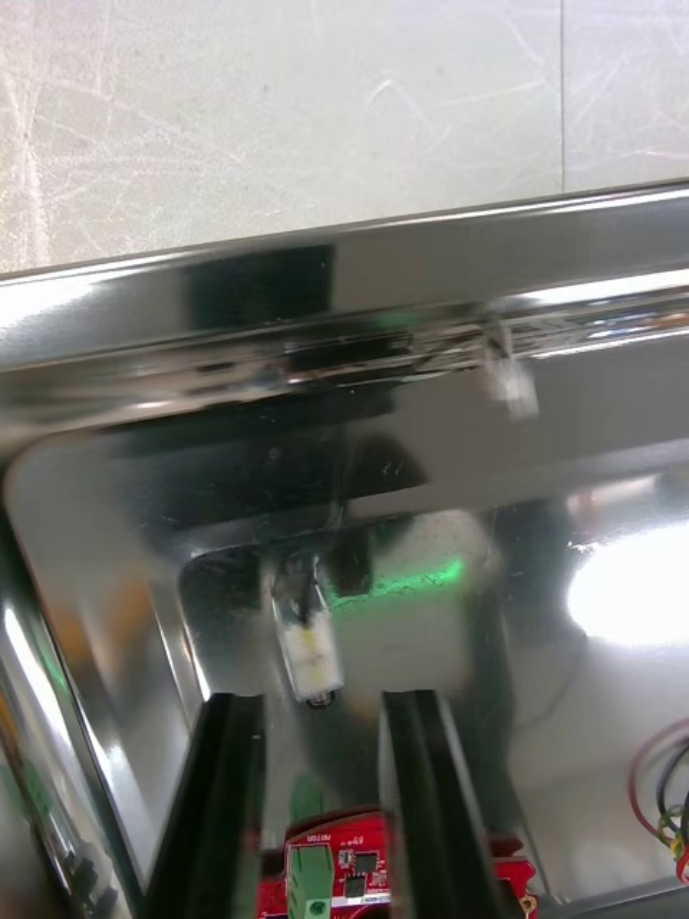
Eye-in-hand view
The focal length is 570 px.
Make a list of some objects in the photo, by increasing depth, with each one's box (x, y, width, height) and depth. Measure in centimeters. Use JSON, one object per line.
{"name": "metal tray", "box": [0, 185, 689, 733], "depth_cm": 11.7}
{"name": "red circuit board", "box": [256, 810, 281, 109], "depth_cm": 14.4}

